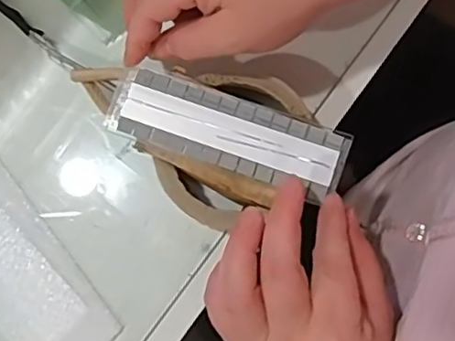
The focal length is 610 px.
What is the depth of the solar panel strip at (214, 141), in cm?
35.0
